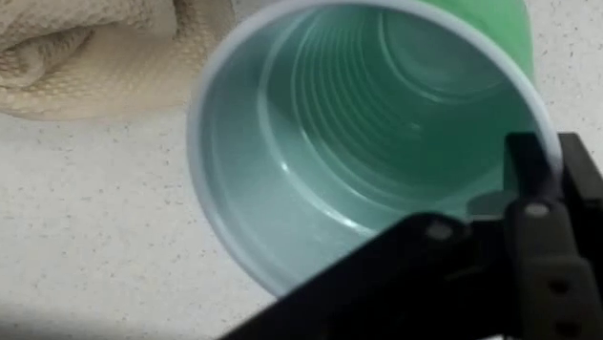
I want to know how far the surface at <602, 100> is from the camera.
16.2 inches

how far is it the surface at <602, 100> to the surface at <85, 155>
13.5 inches

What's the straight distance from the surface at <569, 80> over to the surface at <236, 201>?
11.4 inches

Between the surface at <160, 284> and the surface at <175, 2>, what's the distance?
9.2 inches

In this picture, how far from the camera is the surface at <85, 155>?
19.7 inches

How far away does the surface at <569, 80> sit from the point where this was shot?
16.0 inches

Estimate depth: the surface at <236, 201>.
7.4 inches

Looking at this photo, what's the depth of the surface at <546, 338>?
3.4 inches

